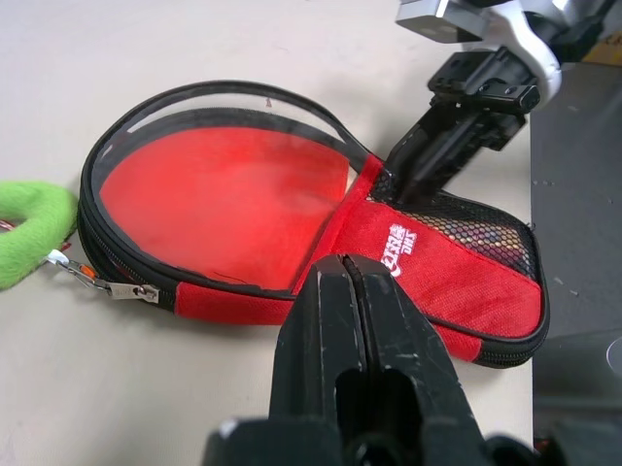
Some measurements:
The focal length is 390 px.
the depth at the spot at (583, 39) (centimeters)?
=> Looks like 19.9 cm.
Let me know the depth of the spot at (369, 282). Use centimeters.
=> I'd say 7.6 cm.
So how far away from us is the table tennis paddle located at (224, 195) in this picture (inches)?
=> Approximately 8.3 in.
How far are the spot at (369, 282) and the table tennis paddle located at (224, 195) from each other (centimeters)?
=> That's roughly 14.9 cm.
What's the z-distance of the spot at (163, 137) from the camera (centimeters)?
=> 22.3 cm or so.
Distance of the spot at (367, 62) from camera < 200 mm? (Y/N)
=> N
